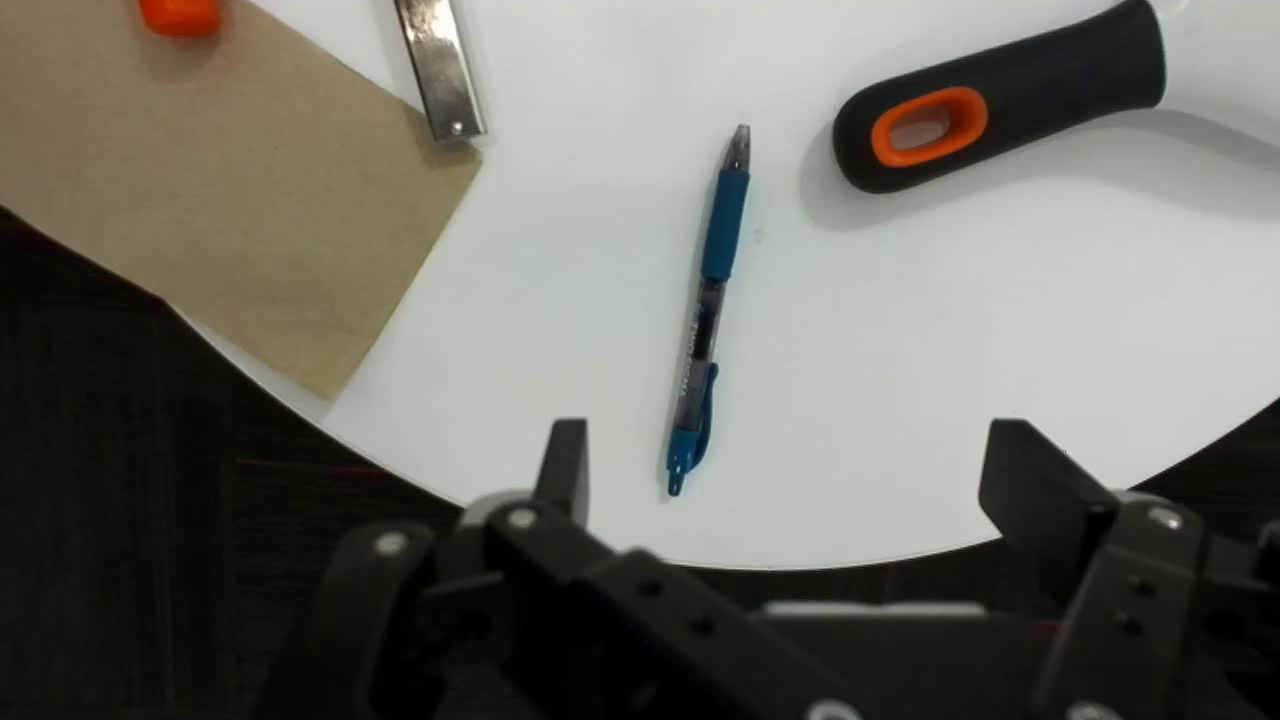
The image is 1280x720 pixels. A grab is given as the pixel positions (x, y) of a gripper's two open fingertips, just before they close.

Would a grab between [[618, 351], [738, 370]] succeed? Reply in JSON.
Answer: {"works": false, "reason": "slips"}

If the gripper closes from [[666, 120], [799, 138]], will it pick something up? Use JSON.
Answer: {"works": false, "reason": "slips"}

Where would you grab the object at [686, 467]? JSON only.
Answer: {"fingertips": [[659, 287], [755, 303]]}

